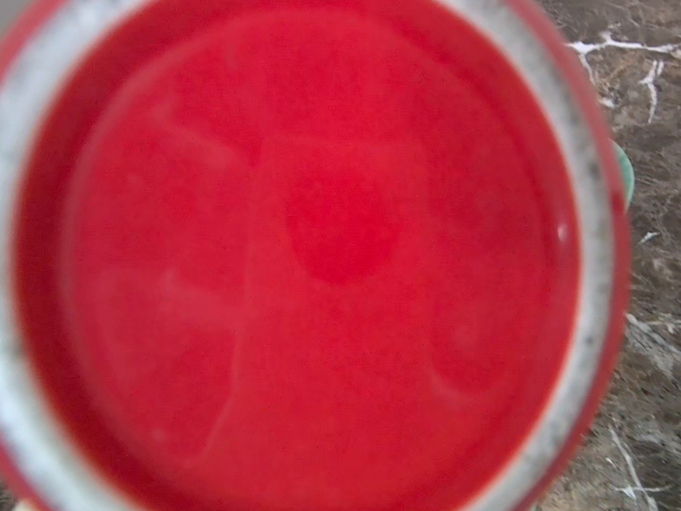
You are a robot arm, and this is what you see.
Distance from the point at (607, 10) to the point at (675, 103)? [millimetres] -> It comes to 122 mm.
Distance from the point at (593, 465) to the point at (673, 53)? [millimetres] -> It comes to 353 mm.
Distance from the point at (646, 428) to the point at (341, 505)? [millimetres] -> It comes to 268 mm.
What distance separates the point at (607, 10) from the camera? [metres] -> Roughly 0.338 m.
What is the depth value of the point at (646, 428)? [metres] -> Roughly 0.226 m from the viewpoint.
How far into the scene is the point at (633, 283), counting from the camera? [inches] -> It's 10.0 in away.
